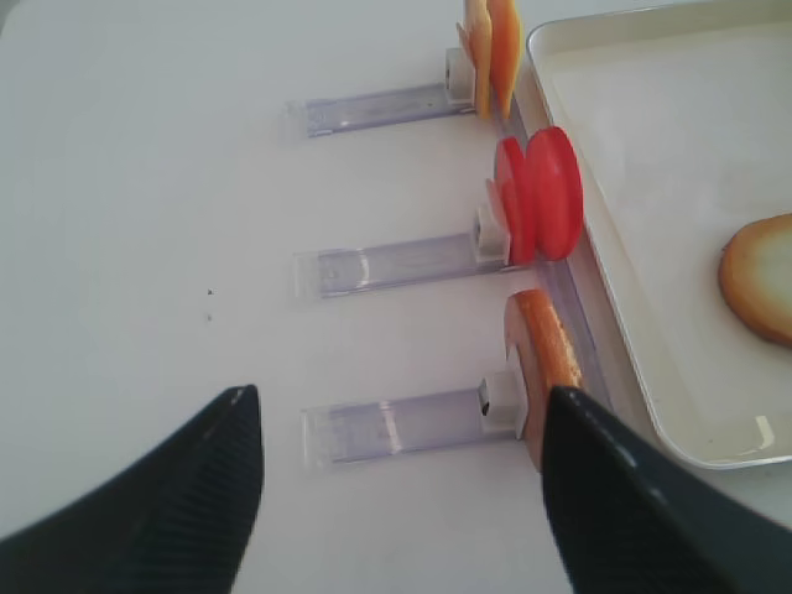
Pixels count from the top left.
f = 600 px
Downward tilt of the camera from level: 62°
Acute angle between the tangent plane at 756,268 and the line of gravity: 85°
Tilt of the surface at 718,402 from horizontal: 1°
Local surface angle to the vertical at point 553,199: 45°
